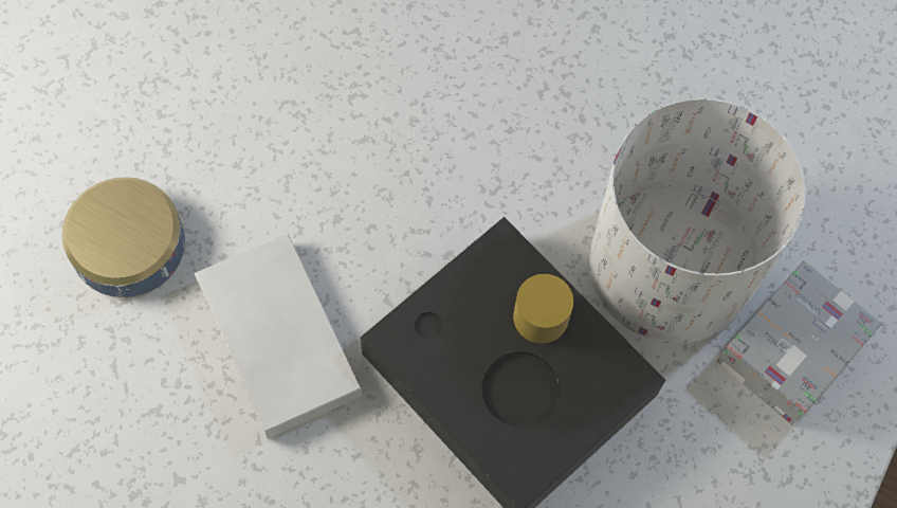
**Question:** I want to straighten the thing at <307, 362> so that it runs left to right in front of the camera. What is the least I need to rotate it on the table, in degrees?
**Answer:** about 64°

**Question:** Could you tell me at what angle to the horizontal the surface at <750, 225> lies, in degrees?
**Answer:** about 89°

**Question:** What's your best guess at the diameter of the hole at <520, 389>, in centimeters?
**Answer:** about 5.4 cm

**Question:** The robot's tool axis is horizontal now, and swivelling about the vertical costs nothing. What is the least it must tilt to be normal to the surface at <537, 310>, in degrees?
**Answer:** about 90°

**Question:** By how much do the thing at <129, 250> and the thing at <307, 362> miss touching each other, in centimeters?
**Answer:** about 1.9 cm

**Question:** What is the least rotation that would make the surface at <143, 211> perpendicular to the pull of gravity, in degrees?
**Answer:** about 0°

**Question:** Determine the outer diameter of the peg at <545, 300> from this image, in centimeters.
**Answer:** about 3.9 cm

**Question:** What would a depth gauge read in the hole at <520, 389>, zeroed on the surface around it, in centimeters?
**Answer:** about 0.5 cm

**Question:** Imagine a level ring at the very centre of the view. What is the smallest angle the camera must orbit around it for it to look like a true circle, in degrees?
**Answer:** about 22°

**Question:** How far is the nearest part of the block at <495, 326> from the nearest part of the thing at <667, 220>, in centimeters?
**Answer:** about 1.8 cm

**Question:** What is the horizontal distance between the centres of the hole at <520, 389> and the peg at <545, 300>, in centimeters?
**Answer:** about 5.5 cm

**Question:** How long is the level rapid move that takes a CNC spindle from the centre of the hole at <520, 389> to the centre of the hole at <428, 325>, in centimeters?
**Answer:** about 7.9 cm

